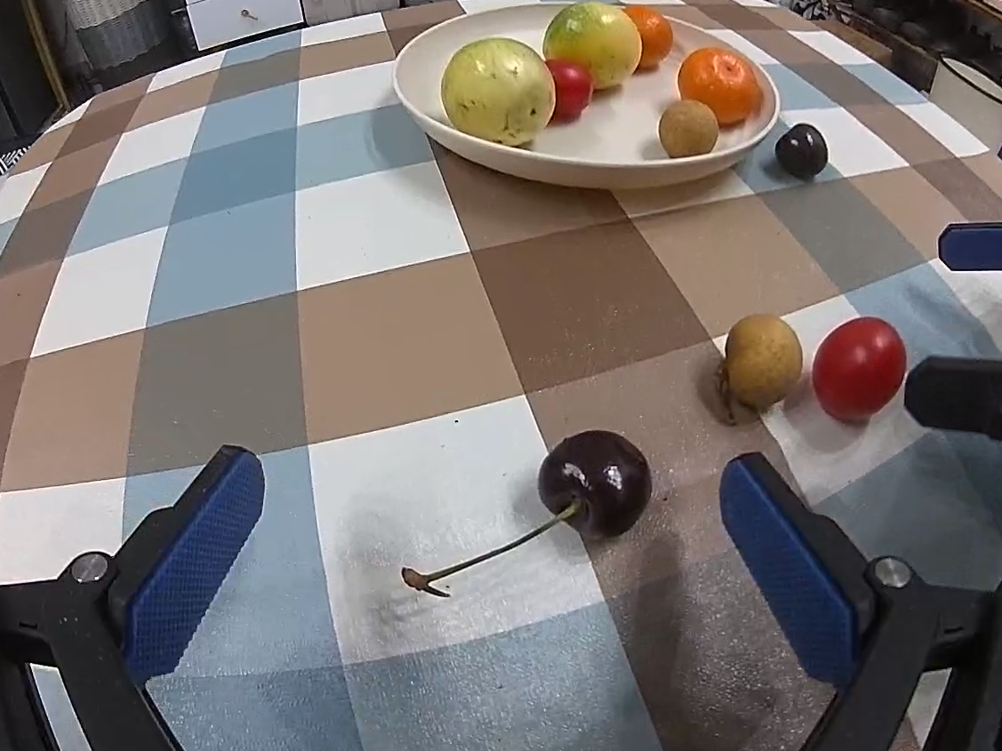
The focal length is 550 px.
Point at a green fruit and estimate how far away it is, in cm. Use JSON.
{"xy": [497, 86], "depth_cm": 20.9}
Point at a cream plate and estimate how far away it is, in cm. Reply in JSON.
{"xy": [611, 147], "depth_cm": 24.5}
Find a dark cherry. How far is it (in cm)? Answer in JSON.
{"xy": [596, 467], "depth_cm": 12.1}
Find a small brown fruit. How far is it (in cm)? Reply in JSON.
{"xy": [685, 127], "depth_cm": 21.7}
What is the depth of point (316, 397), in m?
0.163
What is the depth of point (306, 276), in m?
0.199
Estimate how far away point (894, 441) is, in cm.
13.8
